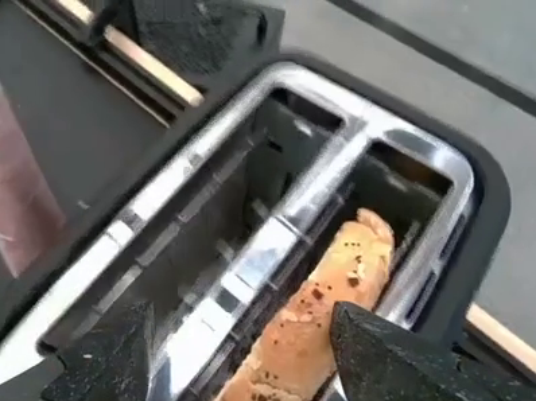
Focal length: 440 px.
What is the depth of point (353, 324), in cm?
9.2
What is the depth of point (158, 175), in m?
0.17
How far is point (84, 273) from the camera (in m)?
0.15
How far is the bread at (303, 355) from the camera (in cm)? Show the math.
Real size ≈ 2.1 cm
Opposite edges: (265, 325), (329, 375)
Size in pixels = √((329 − 265)² + (375 − 325)²) = 81 px
Depth = focal length × real size / size in pixels = 440 × 2.1 / 81 = 11.4 cm
